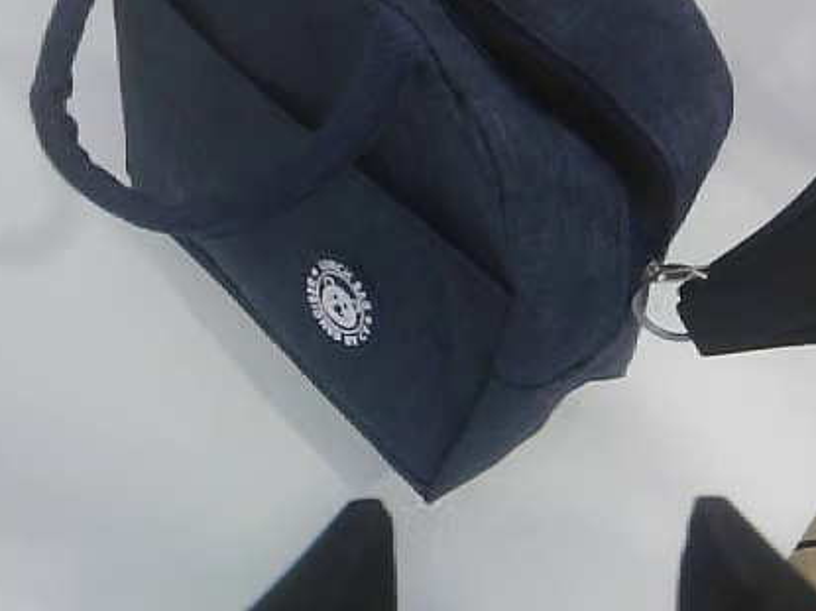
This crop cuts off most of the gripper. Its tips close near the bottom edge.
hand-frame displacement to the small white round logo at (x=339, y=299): left by 6.2 centimetres, down by 3.1 centimetres and forward by 19.0 centimetres
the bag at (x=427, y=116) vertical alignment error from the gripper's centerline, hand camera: up by 3.5 centimetres
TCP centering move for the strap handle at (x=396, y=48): left by 3.4 centimetres and up by 5.2 centimetres
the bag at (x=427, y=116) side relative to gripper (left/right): left
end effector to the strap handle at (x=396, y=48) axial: 14.0 centimetres
